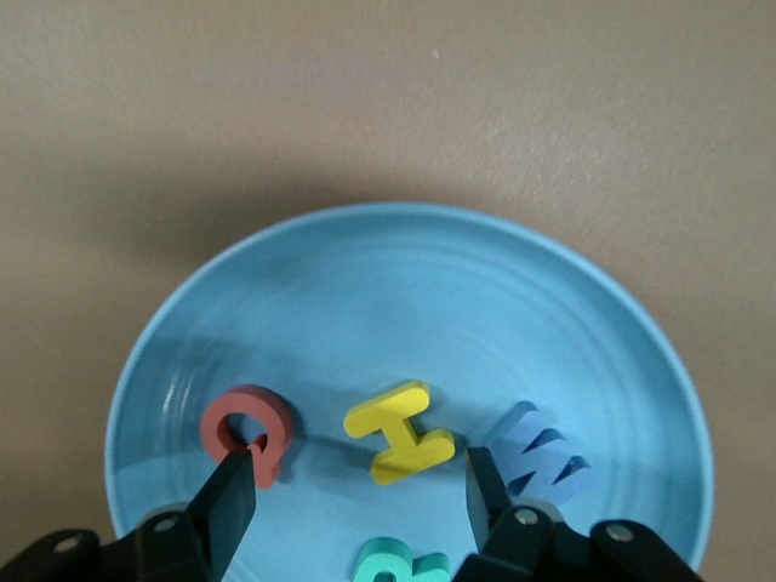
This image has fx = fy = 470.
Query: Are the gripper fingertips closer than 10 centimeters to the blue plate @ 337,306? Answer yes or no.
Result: Yes
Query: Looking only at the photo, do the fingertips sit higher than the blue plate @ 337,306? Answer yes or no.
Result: No
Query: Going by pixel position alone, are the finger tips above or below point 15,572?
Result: Above
